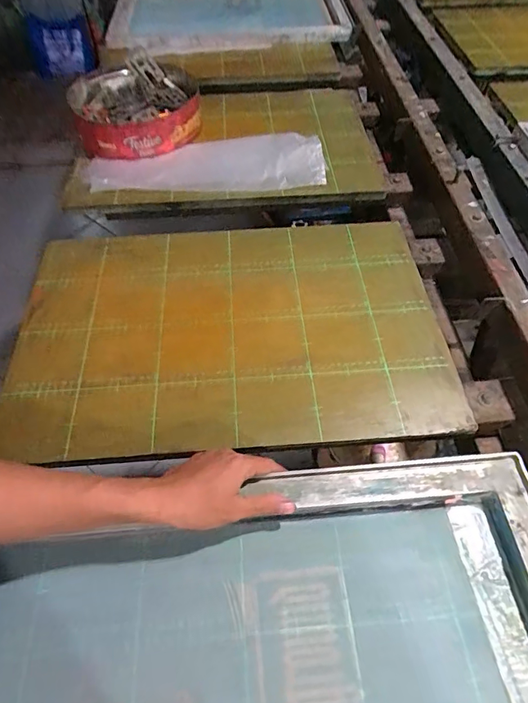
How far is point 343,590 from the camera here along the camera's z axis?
449 mm

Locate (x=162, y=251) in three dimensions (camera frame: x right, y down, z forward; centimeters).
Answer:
(-16.5, -16.4, 73.6)

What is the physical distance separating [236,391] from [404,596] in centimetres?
29.4

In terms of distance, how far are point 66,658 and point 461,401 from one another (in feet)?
1.666

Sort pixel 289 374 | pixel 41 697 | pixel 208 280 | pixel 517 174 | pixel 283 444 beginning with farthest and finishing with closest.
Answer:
pixel 517 174 > pixel 208 280 > pixel 289 374 > pixel 283 444 > pixel 41 697

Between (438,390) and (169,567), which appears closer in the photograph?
(169,567)

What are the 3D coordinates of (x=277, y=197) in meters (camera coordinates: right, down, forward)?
(0.025, -0.283, 0.829)

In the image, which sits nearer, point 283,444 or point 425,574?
point 425,574

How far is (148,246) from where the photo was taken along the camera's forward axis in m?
0.749

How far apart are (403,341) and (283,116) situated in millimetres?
678

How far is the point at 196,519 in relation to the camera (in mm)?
425

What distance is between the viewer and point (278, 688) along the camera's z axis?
403mm

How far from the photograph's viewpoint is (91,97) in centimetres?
99.1

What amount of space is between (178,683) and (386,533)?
24.2cm

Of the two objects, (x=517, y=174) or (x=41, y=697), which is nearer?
(x=41, y=697)

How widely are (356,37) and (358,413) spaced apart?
3.795 feet

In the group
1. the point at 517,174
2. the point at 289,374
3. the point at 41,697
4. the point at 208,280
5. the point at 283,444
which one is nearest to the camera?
the point at 41,697

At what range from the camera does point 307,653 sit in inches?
16.51

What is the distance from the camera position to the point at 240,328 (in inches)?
25.68

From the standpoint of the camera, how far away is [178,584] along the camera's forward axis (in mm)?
447

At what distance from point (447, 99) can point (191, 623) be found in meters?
1.202

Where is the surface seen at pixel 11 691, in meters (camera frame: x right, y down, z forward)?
(-0.226, 0.305, 0.404)

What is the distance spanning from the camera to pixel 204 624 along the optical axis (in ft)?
1.414
